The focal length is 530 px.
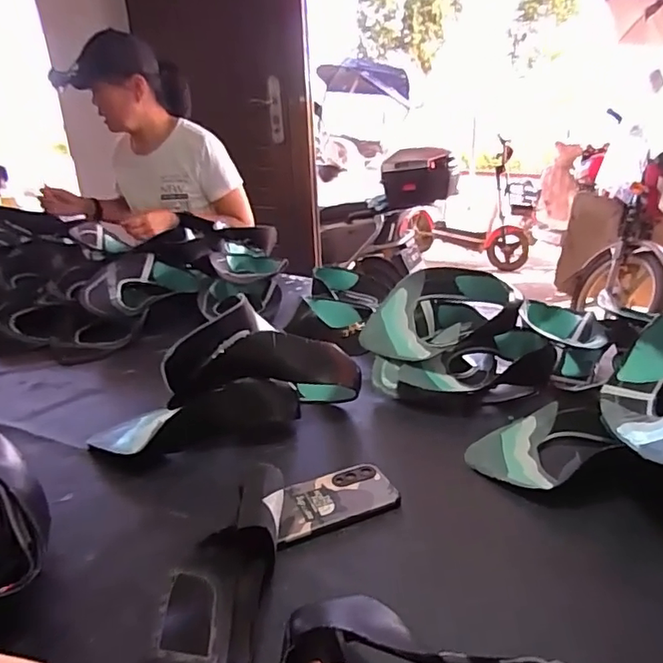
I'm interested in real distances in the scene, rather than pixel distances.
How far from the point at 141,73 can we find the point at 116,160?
30.2 centimetres

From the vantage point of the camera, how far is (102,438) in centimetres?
70.5

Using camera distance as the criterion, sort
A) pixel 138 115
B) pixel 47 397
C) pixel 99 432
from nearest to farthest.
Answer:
pixel 99 432, pixel 47 397, pixel 138 115

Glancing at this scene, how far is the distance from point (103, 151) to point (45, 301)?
31.80 inches

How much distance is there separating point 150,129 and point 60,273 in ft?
1.96

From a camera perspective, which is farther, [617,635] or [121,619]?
[121,619]

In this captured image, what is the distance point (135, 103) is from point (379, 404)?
1.17 metres

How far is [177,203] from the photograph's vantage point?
163.8 cm

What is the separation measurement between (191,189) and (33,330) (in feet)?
2.31

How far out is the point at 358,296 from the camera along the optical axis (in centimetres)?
124.6

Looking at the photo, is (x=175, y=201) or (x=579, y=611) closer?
(x=579, y=611)

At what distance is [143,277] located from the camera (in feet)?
3.77

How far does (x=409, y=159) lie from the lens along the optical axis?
2.55 metres

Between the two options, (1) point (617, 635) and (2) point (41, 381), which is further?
(2) point (41, 381)

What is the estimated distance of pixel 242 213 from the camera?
1.67 m

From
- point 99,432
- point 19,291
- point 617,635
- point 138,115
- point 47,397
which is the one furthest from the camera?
point 138,115

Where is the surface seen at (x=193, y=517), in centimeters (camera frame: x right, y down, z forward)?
(-14.1, 19.5, 56.0)

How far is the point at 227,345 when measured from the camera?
2.263ft

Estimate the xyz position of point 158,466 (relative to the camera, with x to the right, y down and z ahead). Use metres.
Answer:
(-0.205, 0.164, 0.657)

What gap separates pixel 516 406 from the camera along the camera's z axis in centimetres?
75.6

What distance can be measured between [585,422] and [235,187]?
124.4 centimetres

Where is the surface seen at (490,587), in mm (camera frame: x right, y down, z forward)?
(144, 233, 452)

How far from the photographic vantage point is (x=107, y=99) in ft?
4.85
